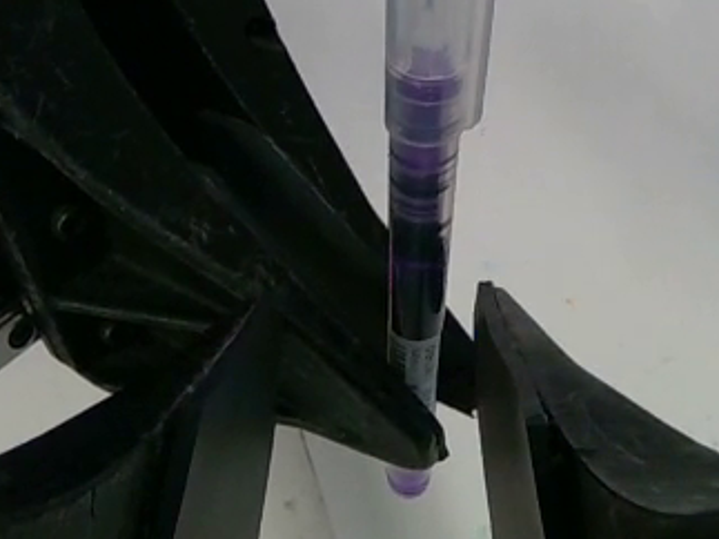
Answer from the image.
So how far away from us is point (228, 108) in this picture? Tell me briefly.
From the lens, point (228, 108) is about 16.3 cm away.
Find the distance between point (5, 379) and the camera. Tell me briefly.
Relative to the camera, point (5, 379) sits at a depth of 59.4 cm.
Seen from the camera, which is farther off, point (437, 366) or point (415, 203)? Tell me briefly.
From the camera's viewpoint, the farther of point (437, 366) and point (415, 203) is point (437, 366).
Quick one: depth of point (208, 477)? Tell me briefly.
Point (208, 477) sits 10.7 cm from the camera.
